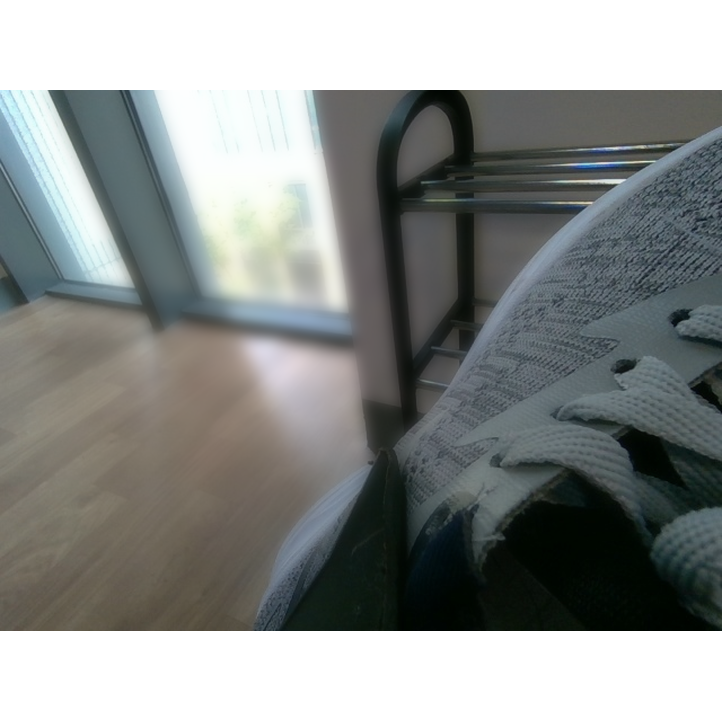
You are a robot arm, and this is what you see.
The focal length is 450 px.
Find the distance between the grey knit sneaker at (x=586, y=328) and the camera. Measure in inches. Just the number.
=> 3.7
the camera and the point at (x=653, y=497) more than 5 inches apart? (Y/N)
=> N
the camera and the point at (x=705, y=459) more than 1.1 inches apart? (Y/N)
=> Y
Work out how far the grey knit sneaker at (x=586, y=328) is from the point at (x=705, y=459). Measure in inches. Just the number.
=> 1.3
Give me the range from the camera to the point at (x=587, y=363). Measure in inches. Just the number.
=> 3.4
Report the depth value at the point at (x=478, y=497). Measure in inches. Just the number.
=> 2.8
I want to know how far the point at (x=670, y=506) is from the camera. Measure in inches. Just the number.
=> 2.8
